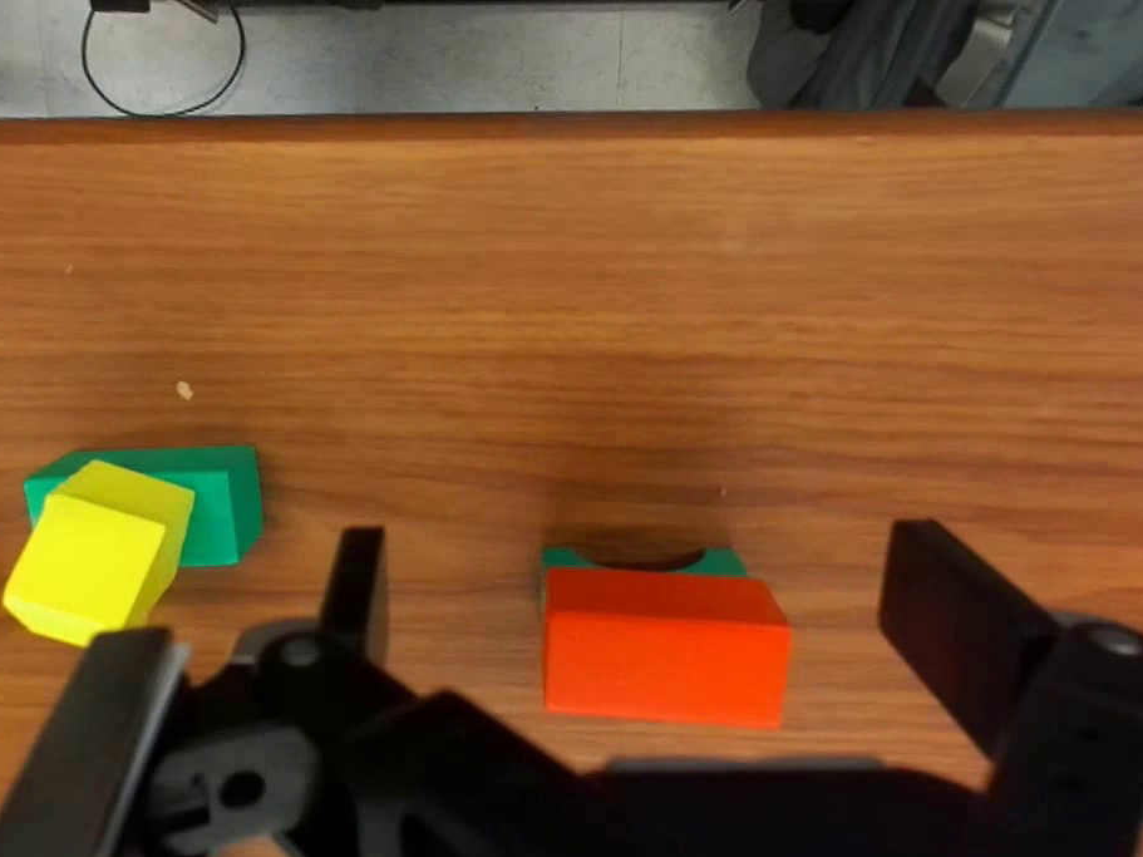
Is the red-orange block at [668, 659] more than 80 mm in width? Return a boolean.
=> False
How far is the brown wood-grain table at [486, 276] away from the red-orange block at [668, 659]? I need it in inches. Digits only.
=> 4.8
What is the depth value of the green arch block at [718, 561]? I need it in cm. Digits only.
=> 28.6
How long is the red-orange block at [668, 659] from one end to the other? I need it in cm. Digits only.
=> 6.4
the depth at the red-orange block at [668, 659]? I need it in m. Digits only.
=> 0.240
